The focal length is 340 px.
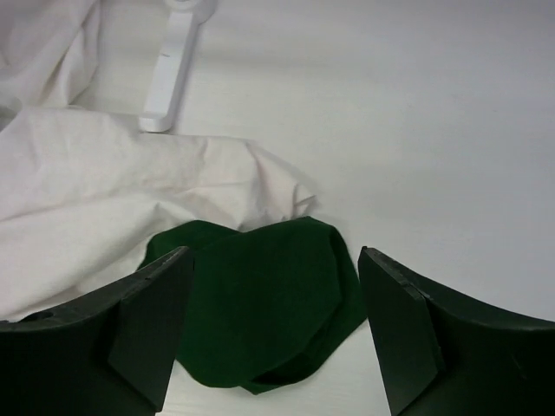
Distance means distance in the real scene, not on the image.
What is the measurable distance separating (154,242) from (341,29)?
33.2 centimetres

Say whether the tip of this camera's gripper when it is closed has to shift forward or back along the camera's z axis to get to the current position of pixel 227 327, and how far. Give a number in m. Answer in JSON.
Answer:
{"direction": "forward", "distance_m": 0.115}

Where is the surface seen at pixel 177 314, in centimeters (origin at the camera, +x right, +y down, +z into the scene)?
(-3.6, 4.0, 12.8)

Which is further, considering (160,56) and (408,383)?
(160,56)

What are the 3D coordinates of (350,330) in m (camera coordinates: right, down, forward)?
(0.072, 0.116, 0.319)

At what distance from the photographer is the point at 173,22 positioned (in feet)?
1.330

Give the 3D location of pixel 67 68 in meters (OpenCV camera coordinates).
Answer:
(-0.233, -0.155, 0.380)

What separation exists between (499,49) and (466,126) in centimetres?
11.1

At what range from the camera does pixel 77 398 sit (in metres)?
0.068

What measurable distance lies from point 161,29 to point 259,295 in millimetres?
355

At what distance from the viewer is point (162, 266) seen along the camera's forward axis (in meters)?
0.116

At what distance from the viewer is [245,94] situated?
15.59 inches

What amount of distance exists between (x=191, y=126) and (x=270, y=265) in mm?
195

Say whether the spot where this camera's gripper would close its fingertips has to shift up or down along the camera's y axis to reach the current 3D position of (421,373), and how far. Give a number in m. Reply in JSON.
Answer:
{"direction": "down", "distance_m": 0.021}

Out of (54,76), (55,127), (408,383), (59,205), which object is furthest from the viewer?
(54,76)

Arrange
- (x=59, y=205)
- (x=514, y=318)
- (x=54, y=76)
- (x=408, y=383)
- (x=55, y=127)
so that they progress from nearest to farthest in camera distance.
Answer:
(x=514, y=318), (x=408, y=383), (x=59, y=205), (x=55, y=127), (x=54, y=76)

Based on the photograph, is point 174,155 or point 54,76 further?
point 54,76

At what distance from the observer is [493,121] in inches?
14.69

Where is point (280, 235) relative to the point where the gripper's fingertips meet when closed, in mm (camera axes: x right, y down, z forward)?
(5, 5, 155)

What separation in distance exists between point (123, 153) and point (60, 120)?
0.077m

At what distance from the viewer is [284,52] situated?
0.409 metres

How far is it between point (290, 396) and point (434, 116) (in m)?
0.326

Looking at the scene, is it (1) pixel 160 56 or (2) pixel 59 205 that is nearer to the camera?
(2) pixel 59 205

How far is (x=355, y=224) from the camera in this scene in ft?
1.149

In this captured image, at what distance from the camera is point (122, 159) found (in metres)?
0.325

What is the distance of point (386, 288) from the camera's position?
111mm

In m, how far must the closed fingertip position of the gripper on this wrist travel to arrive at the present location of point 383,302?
0.052
